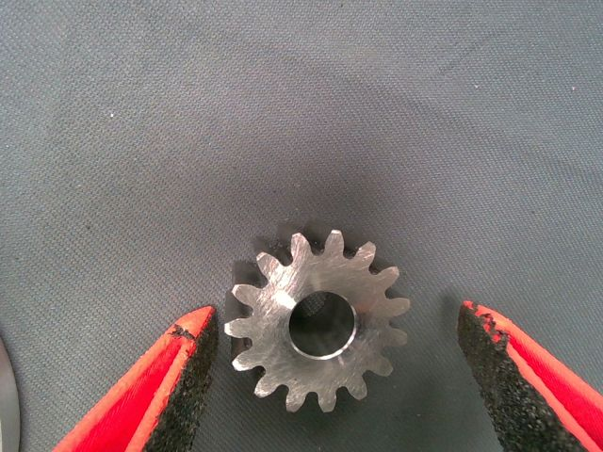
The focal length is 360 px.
Input: Depth estimate for the smaller gear seen at (268, 311), please.
Output: I'd say 8.8 cm.
Input: Can you tell if the spot at pixel (538, 234) is more than 5 cm away from the camera?
Output: Yes.
Input: Is the spot at pixel (95, 282) less than 16 cm out from the lens?
Output: Yes.
Input: I wonder if the spot at pixel (170, 116) is further away from the camera than the spot at pixel (514, 363).
Output: Yes.
Input: So how far is the smaller gear seen at (268, 311) from the spot at pixel (187, 65)?
Output: Looks like 6.4 cm.
Input: please estimate depth for the spot at pixel (187, 65)
Output: It's 8.9 cm away.
Input: So how far away from us is the spot at pixel (21, 187) in this picture?
Output: That's 8.5 cm.
Input: Determine the distance from the spot at pixel (514, 363) to the spot at pixel (538, 234).
Output: 6.2 cm or so.
